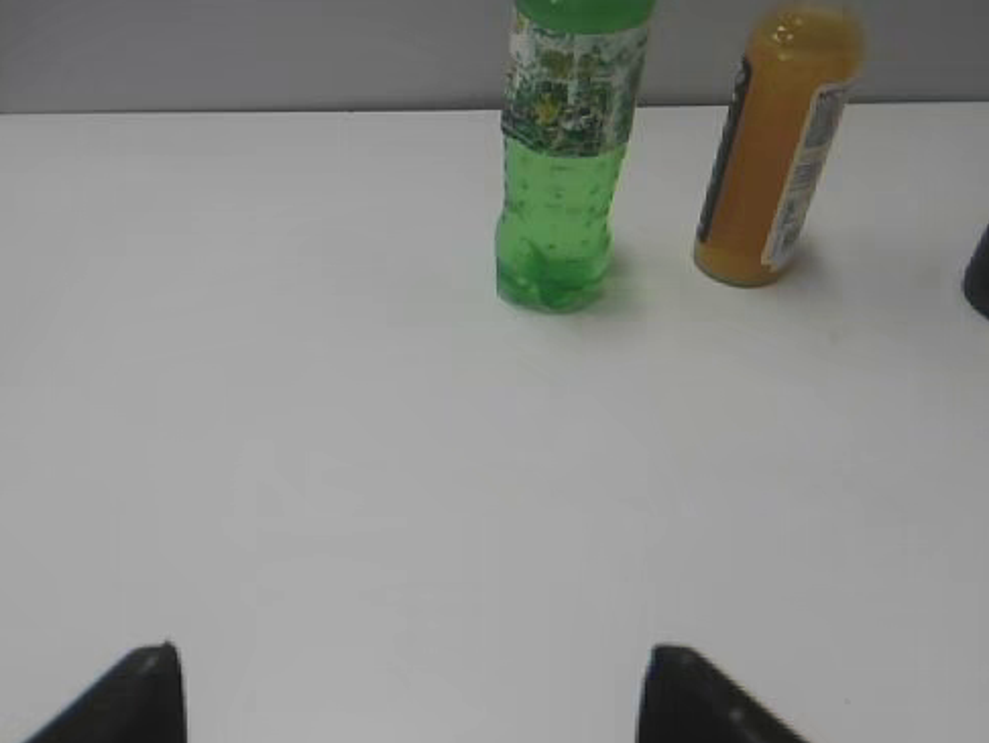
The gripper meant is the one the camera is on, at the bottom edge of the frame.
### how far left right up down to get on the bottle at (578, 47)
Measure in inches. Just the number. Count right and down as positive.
3.1, -3.4

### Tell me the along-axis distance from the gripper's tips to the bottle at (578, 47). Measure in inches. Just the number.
14.9

